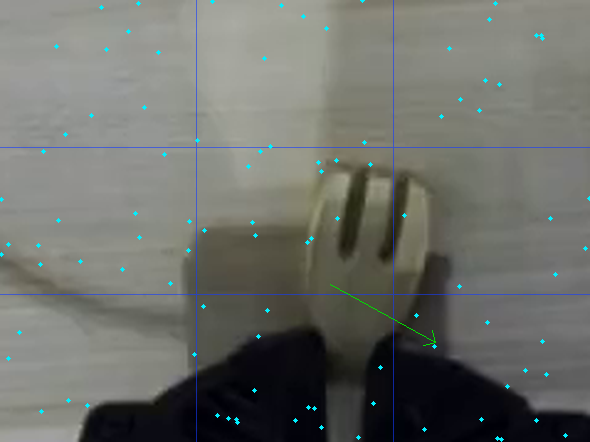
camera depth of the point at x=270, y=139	7 inches
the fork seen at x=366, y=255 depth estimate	8 inches
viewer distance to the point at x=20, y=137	7 inches
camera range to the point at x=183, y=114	7 inches
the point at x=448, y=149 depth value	7 inches
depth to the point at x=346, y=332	8 inches
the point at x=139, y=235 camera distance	8 inches
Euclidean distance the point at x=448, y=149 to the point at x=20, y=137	3 inches
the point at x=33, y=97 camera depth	7 inches
